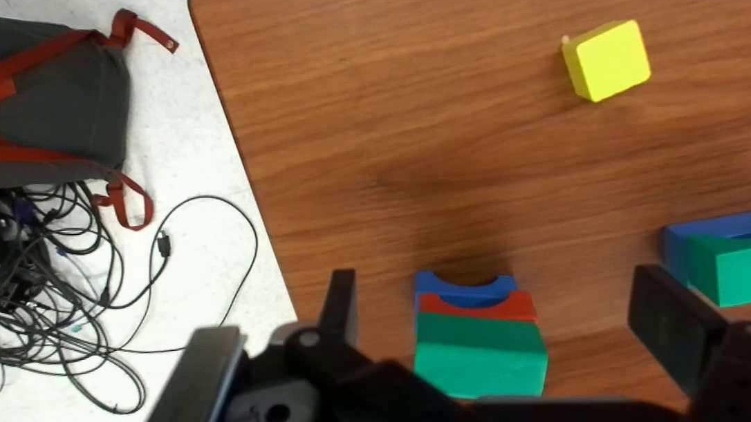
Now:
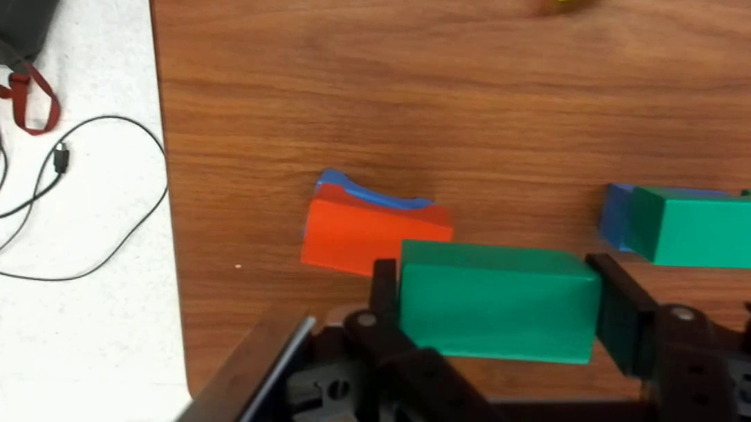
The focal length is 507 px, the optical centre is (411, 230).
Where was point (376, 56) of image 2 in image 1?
[435, 177]
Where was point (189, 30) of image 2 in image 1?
[285, 197]
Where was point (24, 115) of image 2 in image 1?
[125, 216]
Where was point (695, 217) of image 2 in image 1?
[745, 266]
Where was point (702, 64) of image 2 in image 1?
[723, 110]
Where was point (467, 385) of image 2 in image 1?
on the gripper
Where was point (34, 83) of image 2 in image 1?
[126, 187]
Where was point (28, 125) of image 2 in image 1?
[131, 223]
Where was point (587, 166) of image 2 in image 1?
[639, 217]
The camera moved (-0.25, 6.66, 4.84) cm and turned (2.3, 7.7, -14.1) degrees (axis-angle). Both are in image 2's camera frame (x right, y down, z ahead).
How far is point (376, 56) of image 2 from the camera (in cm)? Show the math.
Same point in image 1: (435, 177)
Lens distortion: small
With the camera's turn undone = (435, 177) rotated by (-2.3, -7.7, 14.1) degrees = (377, 196)
Shift in y = 196 - 56 = 140 px
Pixels from centre = 196 - 230 = -34 px
Depth = (focal length * move down - pixels from centre * move ahead) / shift = (507 * 6.66 - (-34) * 4.84) / 140 = (3376.62 - (-164.56)) / 140 = 3541.18 / 140 = 25.3 cm
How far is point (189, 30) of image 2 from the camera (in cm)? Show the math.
Same point in image 1: (285, 197)
Lens distortion: small
With the camera's turn undone = (285, 197) rotated by (-2.3, -7.7, 14.1) degrees = (221, 177)
Shift in y = 177 - 30 = 147 px
Pixels from centre = 177 - 230 = -53 px
Depth = (focal length * move down - pixels from centre * move ahead) / shift = (507 * 6.66 - (-53) * 4.84) / 147 = (3376.62 - (-256.52)) / 147 = 3633.14 / 147 = 24.7 cm
